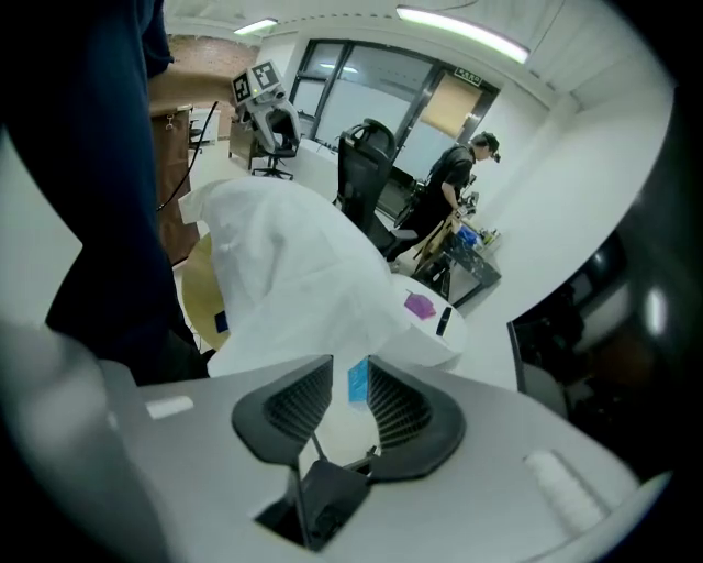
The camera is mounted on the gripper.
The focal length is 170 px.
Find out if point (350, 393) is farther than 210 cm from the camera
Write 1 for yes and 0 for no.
0
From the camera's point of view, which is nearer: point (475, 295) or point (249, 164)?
The closer one is point (475, 295).
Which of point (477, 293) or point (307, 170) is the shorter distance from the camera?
Closer: point (477, 293)
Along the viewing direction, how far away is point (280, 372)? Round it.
About 7 cm.
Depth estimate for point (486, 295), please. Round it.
I'd say 102 cm.
